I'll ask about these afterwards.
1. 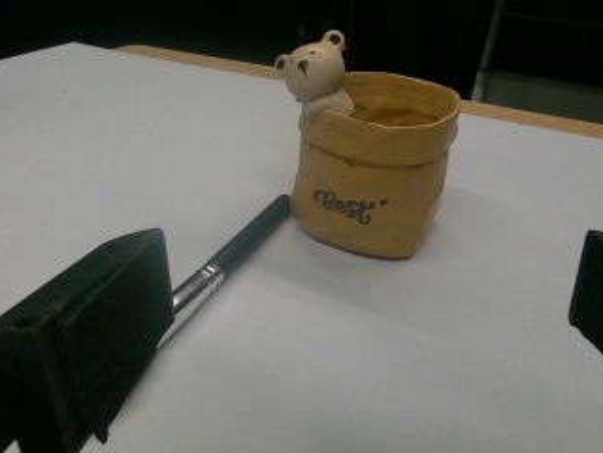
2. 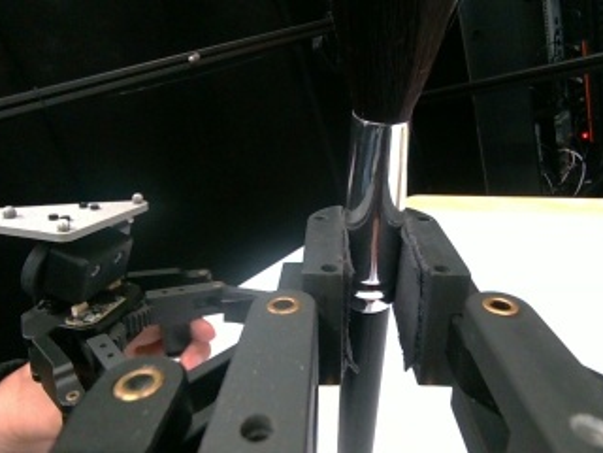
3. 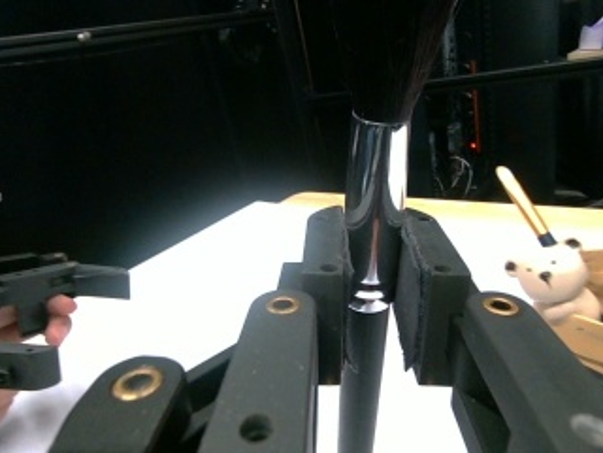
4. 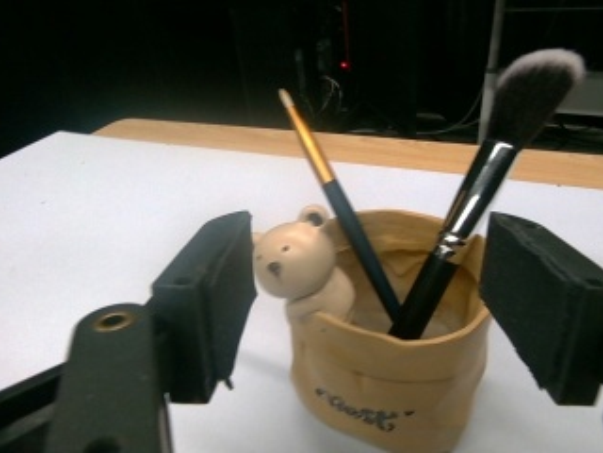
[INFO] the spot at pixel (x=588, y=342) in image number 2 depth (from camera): 25.5 cm
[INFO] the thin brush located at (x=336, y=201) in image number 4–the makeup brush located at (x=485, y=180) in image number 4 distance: 5.6 cm
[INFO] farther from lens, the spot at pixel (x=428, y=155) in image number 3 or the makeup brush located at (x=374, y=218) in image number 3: The spot at pixel (x=428, y=155) in image number 3
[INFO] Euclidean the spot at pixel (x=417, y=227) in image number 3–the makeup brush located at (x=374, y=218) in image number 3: 1.1 cm
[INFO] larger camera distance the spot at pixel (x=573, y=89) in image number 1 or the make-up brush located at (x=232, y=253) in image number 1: The spot at pixel (x=573, y=89) in image number 1
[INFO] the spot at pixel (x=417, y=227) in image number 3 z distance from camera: 9.3 cm
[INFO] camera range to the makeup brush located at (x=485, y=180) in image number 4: 13.9 cm
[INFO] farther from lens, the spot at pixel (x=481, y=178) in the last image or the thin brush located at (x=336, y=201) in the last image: The thin brush located at (x=336, y=201) in the last image
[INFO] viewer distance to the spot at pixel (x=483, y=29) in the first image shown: 142.7 cm
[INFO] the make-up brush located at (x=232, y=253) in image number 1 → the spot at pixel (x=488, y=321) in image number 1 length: 12.8 cm
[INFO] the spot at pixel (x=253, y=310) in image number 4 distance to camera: 24.9 cm
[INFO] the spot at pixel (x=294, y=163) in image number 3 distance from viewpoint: 165.9 cm
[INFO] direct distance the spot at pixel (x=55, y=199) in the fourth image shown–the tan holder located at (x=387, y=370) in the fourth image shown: 39.6 cm
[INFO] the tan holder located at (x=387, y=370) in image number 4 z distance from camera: 12.8 cm
